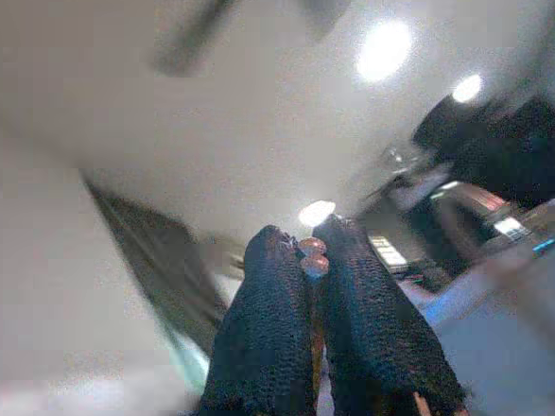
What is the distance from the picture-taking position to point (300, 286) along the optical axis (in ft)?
0.231

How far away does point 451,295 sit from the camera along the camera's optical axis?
53.7 cm

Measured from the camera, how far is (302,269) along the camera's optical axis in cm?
7.8

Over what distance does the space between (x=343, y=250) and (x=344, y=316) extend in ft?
0.047

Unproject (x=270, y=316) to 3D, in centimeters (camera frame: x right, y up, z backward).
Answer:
(-0.1, -1.8, -6.4)

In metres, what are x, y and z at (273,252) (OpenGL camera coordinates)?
(-0.001, -0.009, -0.078)

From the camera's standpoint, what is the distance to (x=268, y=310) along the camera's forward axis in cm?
6.5

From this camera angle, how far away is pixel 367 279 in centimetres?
6.9

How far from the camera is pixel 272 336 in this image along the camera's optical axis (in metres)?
0.061

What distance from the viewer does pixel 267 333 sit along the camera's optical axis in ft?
0.202

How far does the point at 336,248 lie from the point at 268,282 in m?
0.018

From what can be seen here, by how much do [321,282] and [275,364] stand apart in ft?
0.082

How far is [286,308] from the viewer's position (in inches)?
2.54

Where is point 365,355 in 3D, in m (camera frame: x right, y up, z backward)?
(0.014, -0.023, -0.060)

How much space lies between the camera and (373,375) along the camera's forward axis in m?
0.058
